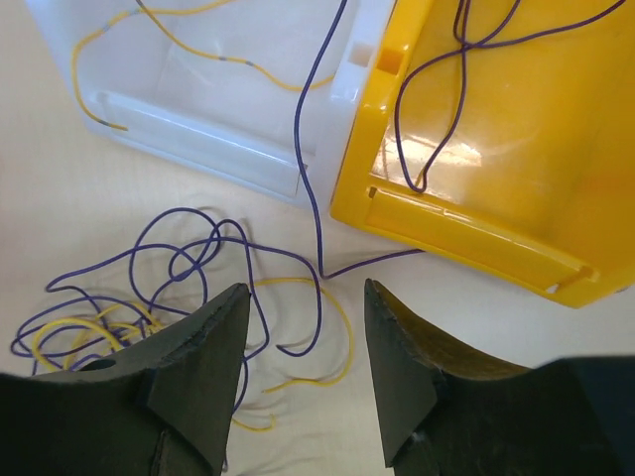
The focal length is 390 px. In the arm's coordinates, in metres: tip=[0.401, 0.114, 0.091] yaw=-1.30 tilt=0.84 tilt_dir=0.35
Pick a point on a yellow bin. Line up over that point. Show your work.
Yellow bin: pixel (528, 200)
Spot straight below the gripper: (320, 271)
Offset right in the image ~ 0.107 m
Offset up in the image ~ 0.036 m
Image right, in the arm's axes = (cos(yaw), sin(yaw)) = (cos(-1.30), sin(-1.30)) = (0.267, -0.964)
Image up, in the arm's axes = (-sin(yaw), cos(yaw)) = (0.964, 0.267)
Move = offset right * image right + offset up * image up = 0.107 * (0.267, -0.964) + 0.036 * (0.964, 0.267) = (0.063, -0.094) m
New position = tip + move = (0.401, 0.114) + (0.063, -0.094) = (0.464, 0.020) m
Distance to move = sqrt(0.063**2 + (-0.094)**2) = 0.113 m
Lined up before the move (within 0.02 m)? 0.113 >= 0.02, so no
